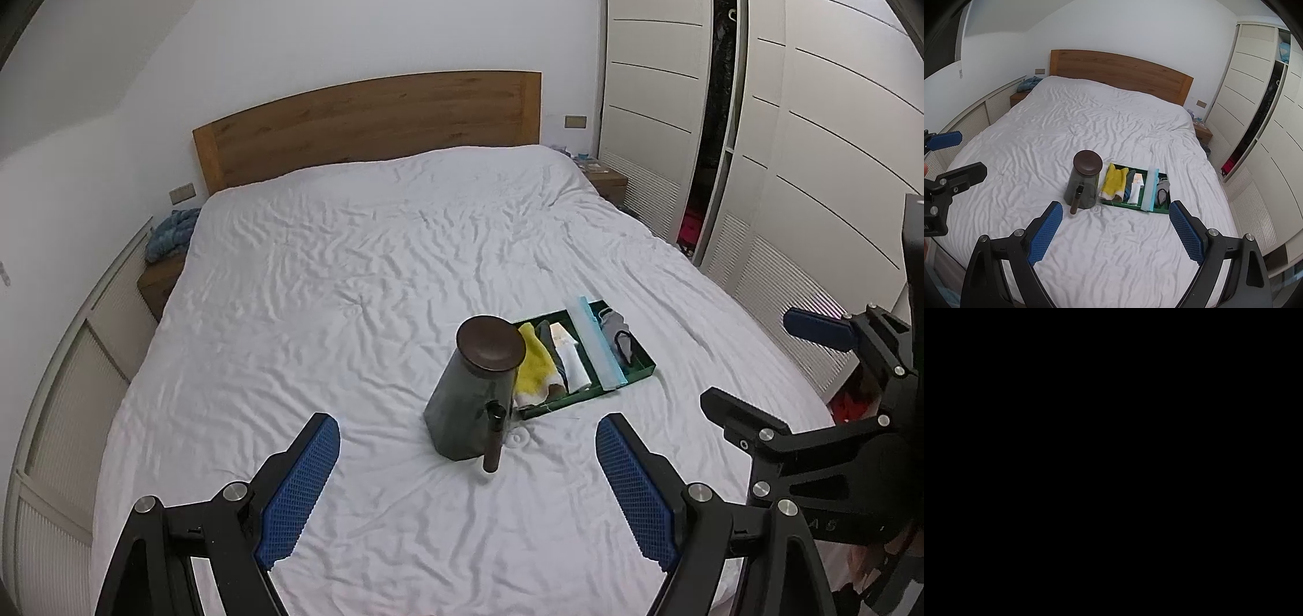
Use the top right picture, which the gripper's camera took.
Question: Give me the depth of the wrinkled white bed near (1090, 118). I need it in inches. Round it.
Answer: Estimated at 41 in.

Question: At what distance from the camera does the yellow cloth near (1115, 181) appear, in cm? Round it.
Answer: The depth is 61 cm.

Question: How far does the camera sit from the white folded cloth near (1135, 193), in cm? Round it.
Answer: Around 60 cm.

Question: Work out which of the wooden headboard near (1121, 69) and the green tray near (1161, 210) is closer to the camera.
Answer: Going with the green tray.

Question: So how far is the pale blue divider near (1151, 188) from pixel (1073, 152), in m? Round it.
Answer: About 0.43 m.

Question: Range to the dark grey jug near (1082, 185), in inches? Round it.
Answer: Maybe 17 in.

